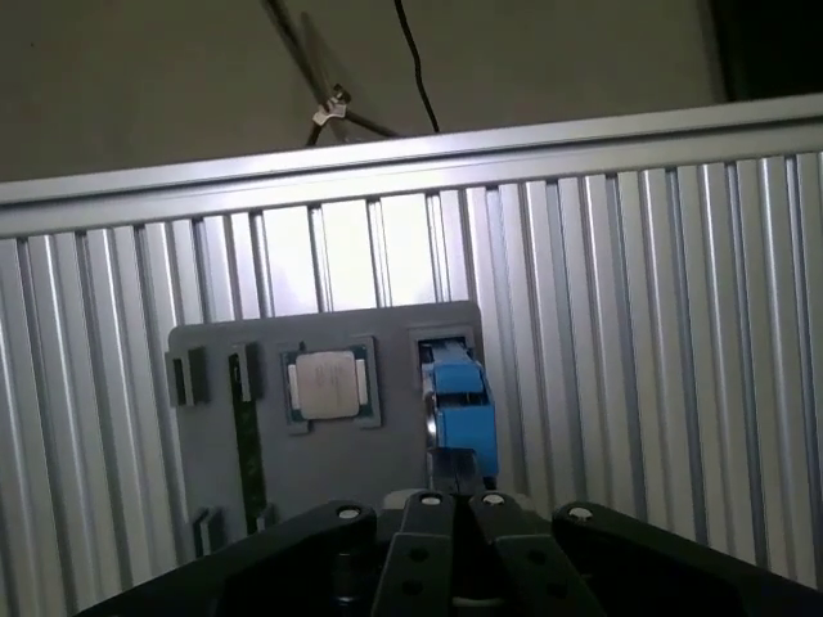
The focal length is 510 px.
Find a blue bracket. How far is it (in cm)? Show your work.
Position in the image: (455, 384)
Endpoints: (435, 415), (492, 401)
Size in the image = √((492 - 435)² + (415 - 401)²) = 59 px
Real size ≈ 2.2 cm
Distance = focal length · real size / size in the image = 510 · 2.2 / 59 = 19.0 cm
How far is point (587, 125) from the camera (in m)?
0.33
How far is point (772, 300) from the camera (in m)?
0.33
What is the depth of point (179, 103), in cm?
104.3
